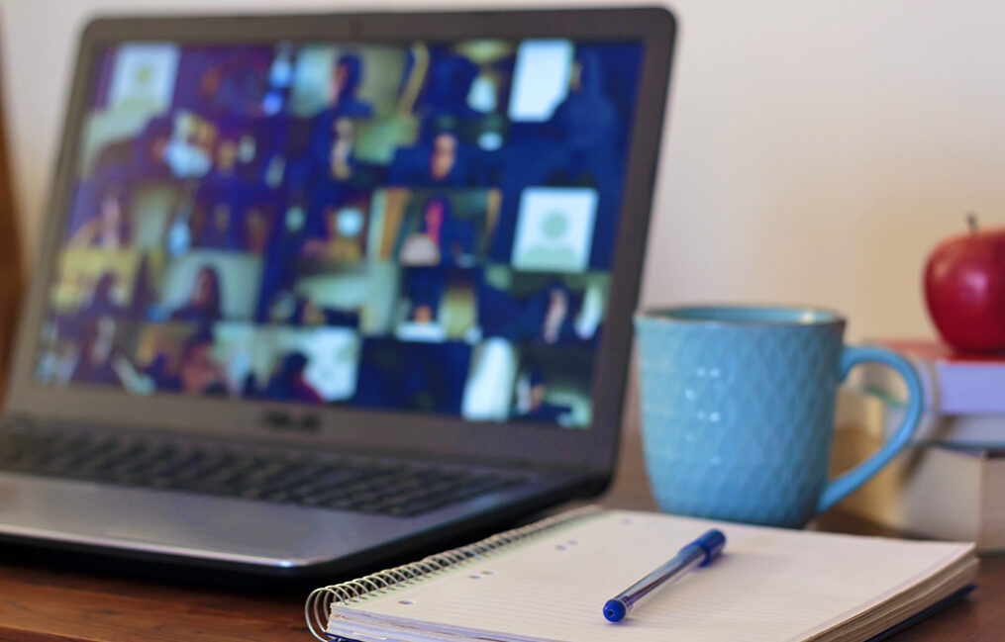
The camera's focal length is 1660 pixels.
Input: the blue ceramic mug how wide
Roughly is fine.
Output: 128 millimetres
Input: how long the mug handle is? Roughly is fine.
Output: 81 millimetres
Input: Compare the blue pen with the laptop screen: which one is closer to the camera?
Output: the blue pen
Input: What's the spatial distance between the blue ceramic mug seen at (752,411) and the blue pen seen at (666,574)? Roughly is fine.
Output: 142 millimetres
